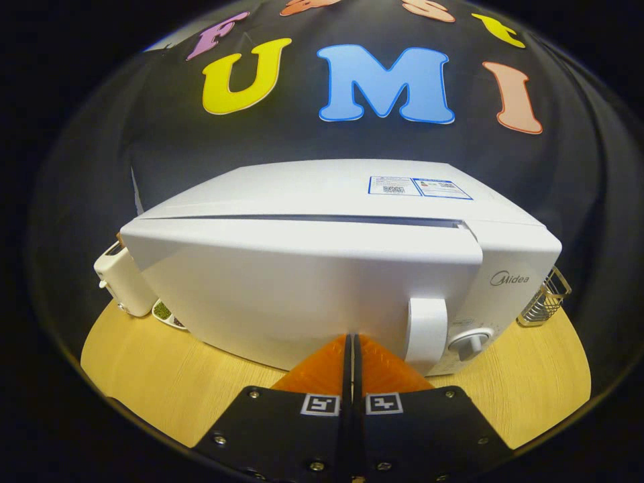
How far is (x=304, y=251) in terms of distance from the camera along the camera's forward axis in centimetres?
10.6

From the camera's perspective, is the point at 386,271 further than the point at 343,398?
Yes

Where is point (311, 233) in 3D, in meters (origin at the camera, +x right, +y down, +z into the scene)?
(-0.005, -0.004, 0.111)

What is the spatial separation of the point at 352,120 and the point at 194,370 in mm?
669

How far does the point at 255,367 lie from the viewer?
0.259m

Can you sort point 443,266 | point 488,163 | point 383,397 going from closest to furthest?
point 383,397, point 443,266, point 488,163

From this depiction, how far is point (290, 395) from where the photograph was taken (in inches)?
2.62

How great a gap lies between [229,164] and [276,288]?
1.966 ft

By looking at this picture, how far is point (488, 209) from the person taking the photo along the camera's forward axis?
118mm

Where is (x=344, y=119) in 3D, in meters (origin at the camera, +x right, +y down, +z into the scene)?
(0.042, -0.345, 0.459)

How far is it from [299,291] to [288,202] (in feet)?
0.223

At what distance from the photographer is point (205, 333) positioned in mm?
239

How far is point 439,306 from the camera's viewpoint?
0.101 meters

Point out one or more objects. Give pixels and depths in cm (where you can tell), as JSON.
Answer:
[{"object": "white microwave", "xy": [335, 268], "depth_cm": 10.7}, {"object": "wire basket", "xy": [544, 299]}, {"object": "white toaster", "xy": [121, 278]}, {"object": "wooden table", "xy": [188, 389]}, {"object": "round knob", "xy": [469, 343], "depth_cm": 12.5}, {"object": "door handle", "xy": [426, 333], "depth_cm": 9.8}]

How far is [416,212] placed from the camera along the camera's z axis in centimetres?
11.7

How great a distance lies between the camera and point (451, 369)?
0.599ft

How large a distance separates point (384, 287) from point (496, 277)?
67mm

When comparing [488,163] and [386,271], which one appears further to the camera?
[488,163]
